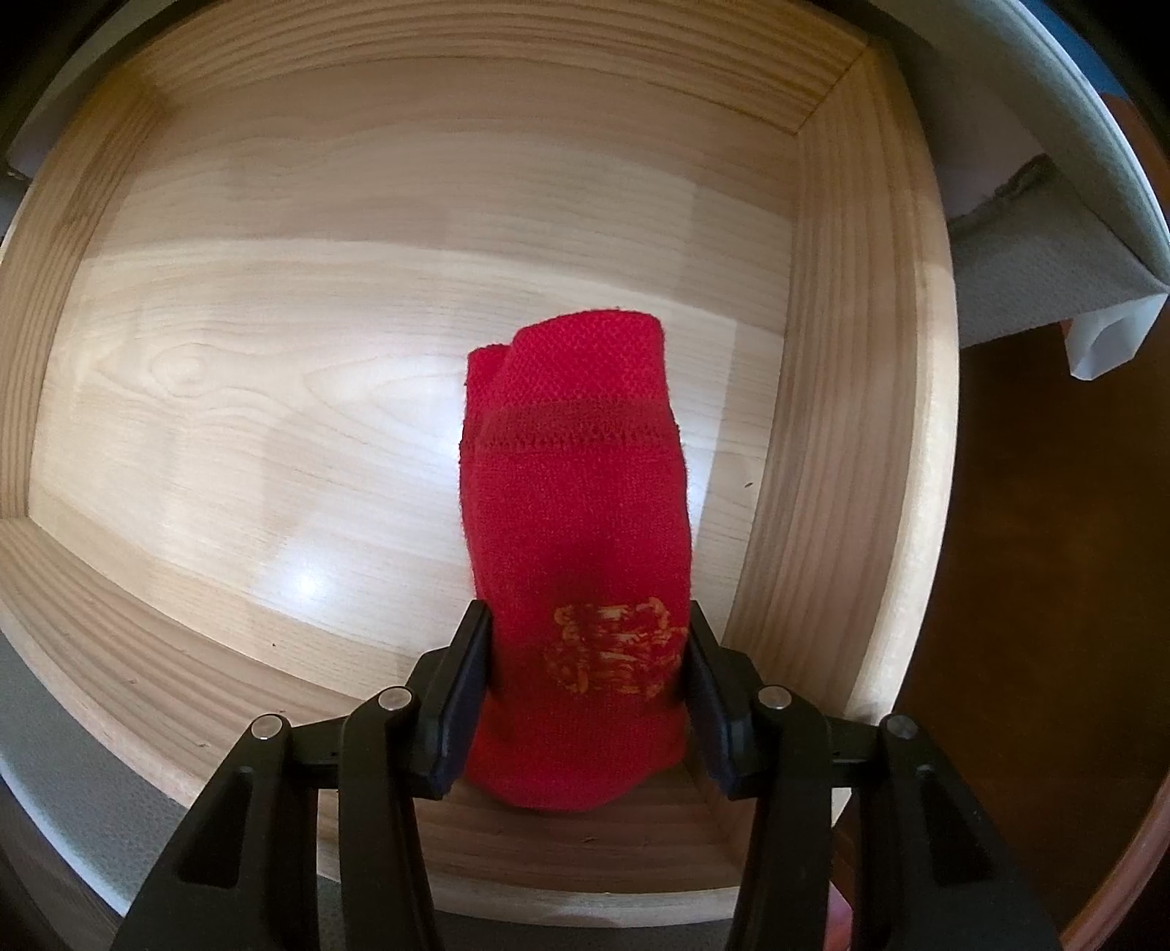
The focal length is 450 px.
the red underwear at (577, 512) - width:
46 millimeters
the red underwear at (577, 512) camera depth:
84 millimeters
